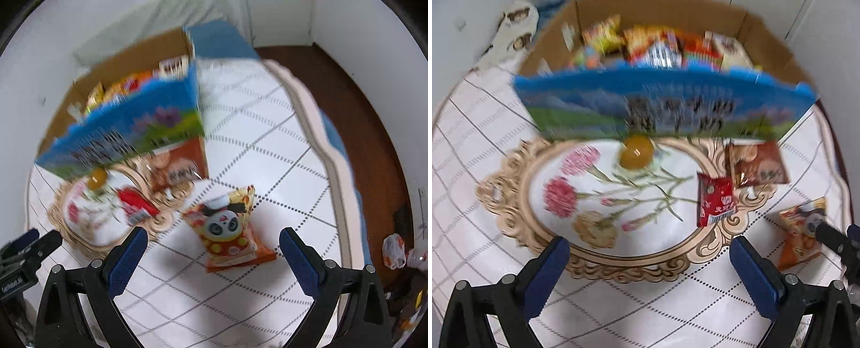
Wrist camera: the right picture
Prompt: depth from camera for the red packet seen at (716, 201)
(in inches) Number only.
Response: 8.4

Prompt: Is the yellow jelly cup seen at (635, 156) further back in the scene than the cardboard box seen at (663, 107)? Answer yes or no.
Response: Yes.

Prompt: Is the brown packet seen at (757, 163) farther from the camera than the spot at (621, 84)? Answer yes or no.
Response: Yes.

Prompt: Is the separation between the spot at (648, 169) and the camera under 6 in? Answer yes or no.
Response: No.

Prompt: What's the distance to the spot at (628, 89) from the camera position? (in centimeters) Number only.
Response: 17.0

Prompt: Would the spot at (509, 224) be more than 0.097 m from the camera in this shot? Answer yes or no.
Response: Yes.

